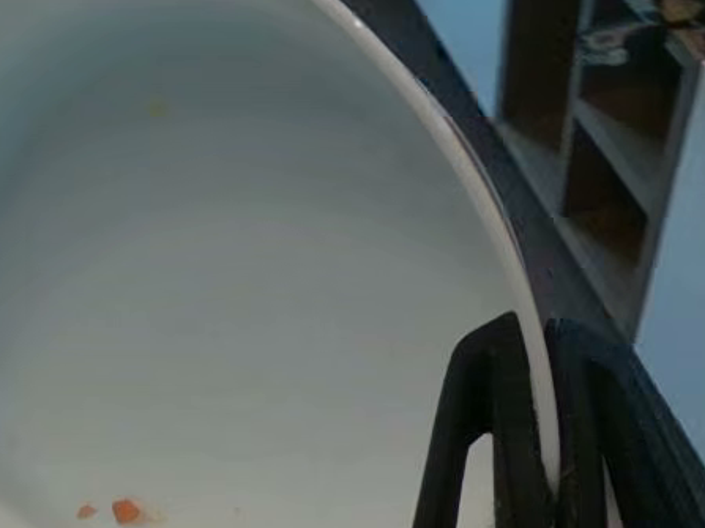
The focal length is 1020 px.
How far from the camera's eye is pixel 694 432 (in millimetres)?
860

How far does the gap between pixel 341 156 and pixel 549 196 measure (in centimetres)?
97.1

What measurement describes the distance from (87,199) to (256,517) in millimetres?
63

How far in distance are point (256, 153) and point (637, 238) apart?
0.924 meters

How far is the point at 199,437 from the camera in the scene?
185 mm

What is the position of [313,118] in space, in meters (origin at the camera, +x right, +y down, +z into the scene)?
(-0.006, -0.022, 0.163)

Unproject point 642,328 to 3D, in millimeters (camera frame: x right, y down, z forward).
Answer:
(271, 60, 931)

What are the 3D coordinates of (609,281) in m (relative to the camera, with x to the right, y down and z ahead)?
(0.256, 0.017, 1.003)

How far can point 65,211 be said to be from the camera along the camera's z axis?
17.7 centimetres

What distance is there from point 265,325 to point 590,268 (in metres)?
0.887

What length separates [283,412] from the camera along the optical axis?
0.599ft

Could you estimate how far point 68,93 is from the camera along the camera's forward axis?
16.4 centimetres

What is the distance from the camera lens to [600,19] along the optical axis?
0.928 m

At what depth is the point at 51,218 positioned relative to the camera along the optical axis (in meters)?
0.177

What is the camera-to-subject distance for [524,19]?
1.142 meters

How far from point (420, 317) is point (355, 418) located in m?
0.023

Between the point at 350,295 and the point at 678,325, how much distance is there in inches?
29.42

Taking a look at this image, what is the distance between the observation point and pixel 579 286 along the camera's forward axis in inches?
47.37
